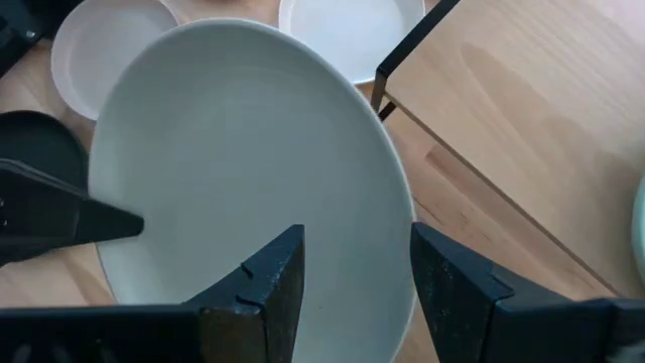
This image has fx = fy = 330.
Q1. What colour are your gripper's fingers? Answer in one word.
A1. Black

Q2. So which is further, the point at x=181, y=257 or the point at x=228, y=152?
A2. point at x=181, y=257

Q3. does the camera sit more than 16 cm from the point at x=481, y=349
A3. no

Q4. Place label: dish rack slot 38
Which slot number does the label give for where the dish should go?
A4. The label gives slot 38.

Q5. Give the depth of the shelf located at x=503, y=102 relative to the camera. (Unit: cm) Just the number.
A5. 26.3

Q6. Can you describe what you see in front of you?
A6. A large, pale plate is tilted up in front of my dark gripper fingers, above a wooden surface. Behind it are two smaller white dishes, and to the right is a raised wooden board with a black edge. Another dark gripper-like part touches the plate from the left, near a round black dish.

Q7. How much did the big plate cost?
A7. I can't tell from a photo.

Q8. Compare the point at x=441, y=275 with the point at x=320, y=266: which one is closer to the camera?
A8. point at x=441, y=275

